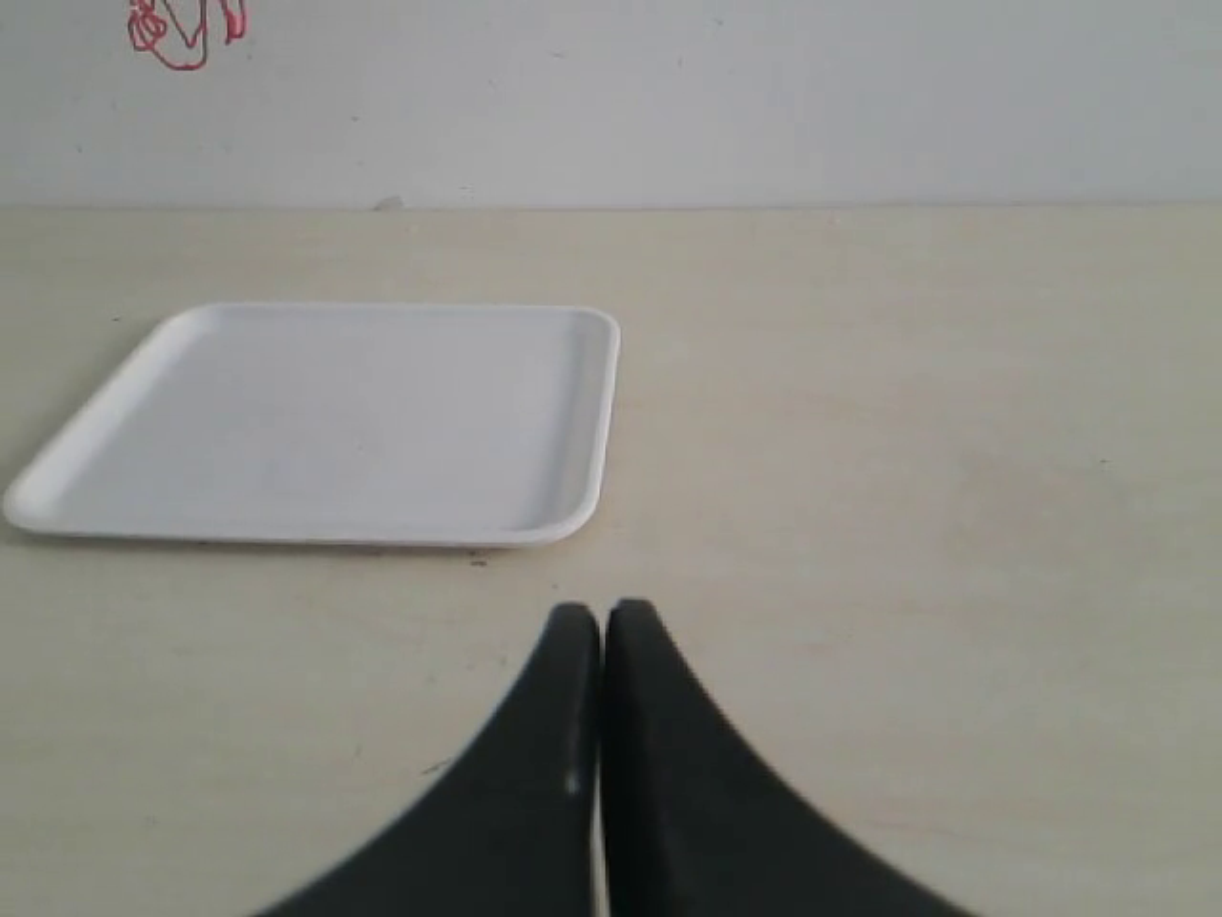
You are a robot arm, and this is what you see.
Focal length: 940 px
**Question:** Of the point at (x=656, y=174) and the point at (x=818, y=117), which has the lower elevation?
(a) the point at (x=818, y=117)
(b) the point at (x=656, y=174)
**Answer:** b

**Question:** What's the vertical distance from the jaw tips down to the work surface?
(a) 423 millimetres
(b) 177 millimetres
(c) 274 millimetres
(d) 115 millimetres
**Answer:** b

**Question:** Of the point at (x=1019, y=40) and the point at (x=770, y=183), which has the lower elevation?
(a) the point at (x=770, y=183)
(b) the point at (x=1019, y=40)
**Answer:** a

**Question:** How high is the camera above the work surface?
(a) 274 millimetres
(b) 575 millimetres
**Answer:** a

